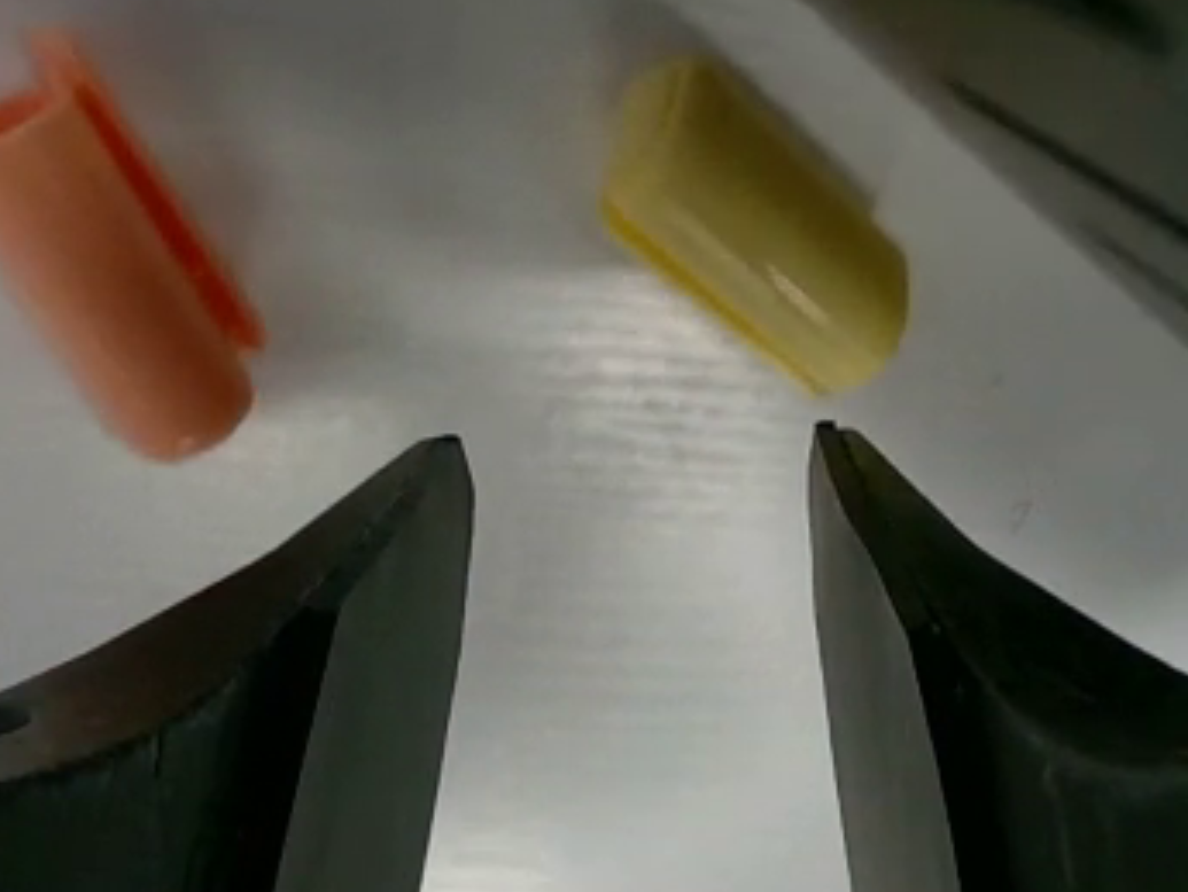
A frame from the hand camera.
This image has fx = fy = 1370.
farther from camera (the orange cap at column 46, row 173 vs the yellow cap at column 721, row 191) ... the yellow cap
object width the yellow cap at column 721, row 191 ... 2.3 cm
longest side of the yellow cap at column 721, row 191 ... 4.2 cm
